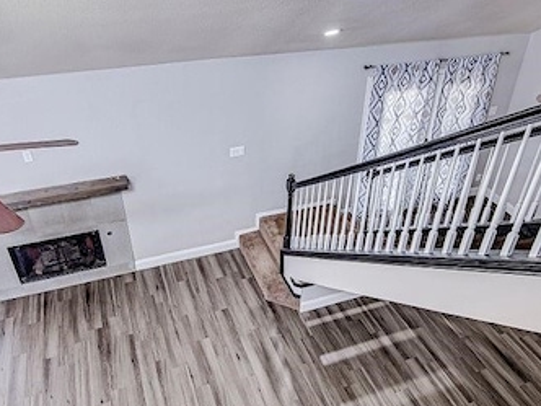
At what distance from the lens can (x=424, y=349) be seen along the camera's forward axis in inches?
159

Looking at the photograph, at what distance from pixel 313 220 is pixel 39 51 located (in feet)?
8.21

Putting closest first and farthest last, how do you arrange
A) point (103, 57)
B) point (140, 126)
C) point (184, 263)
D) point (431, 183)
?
point (431, 183)
point (103, 57)
point (140, 126)
point (184, 263)

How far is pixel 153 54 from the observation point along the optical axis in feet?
12.2

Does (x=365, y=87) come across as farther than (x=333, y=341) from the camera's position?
Yes

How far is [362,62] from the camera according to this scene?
4.87 metres

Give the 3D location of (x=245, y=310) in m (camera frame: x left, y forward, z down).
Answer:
(0.27, 4.52, 1.18)

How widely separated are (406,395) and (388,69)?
356cm

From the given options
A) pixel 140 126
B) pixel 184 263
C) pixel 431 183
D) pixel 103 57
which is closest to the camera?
pixel 431 183

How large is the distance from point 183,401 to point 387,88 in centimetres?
408

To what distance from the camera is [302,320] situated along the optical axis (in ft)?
14.4

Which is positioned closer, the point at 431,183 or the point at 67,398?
the point at 431,183

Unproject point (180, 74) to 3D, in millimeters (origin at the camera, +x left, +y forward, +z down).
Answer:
(887, 4239, -1268)

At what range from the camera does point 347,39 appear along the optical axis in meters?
4.30

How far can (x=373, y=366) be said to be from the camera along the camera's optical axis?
3.89m

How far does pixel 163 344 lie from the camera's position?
416cm

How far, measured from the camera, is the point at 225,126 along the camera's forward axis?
4.68 m

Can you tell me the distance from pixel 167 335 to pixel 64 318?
3.82 ft

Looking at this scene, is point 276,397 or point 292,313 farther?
point 292,313

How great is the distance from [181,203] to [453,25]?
351 cm

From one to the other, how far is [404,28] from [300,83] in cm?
123

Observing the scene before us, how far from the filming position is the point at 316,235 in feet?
12.5

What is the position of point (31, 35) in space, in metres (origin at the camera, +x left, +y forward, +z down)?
(1.50, 2.74, -1.05)
